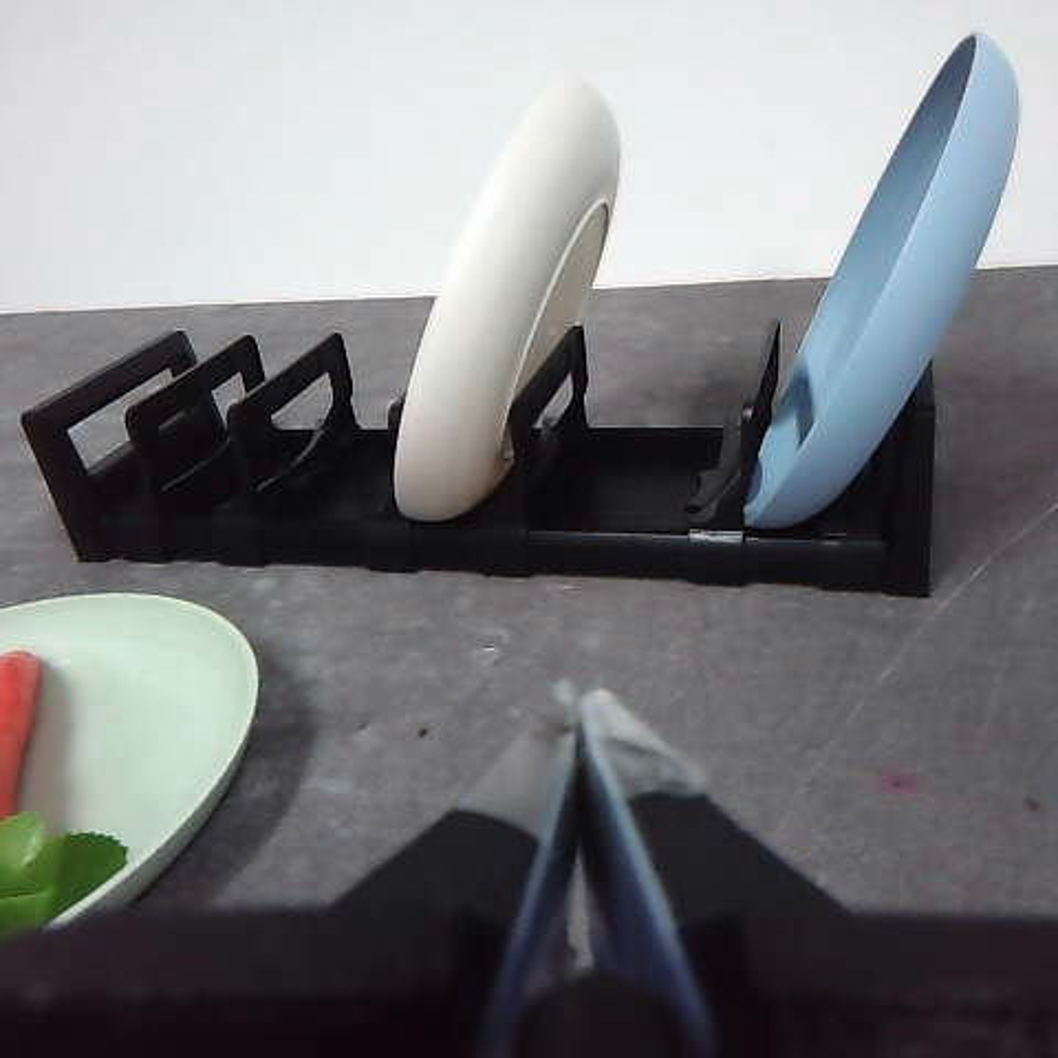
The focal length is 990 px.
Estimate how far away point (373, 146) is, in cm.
78.2
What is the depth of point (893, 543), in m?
0.380
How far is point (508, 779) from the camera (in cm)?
10.3
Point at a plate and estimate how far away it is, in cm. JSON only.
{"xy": [527, 254], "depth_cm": 34.6}
